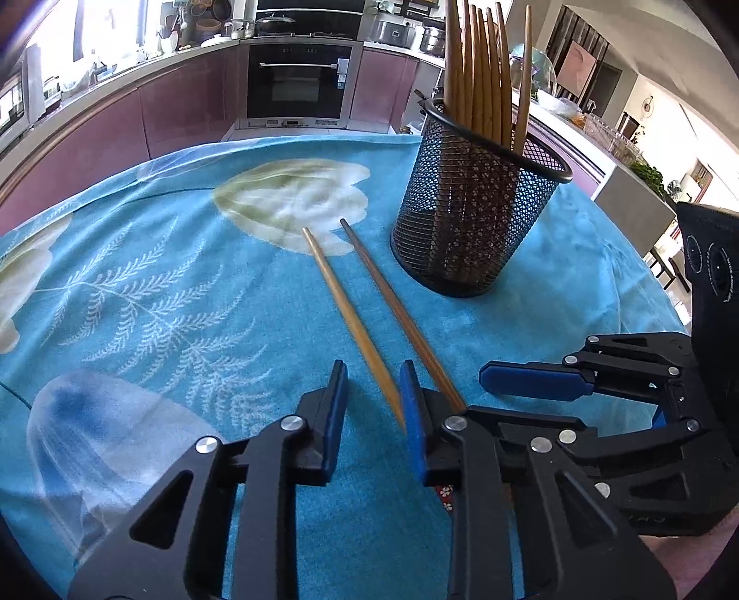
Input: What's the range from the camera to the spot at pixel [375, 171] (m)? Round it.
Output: It's about 0.25 metres away.
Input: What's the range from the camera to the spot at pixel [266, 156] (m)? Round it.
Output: It's about 0.22 metres away.
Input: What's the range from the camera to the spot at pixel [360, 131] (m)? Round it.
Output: It's about 2.09 metres away.
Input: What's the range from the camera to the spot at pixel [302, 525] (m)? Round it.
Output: It's about 0.09 metres away.
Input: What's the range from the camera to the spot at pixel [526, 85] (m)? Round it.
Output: It's about 0.13 metres away.
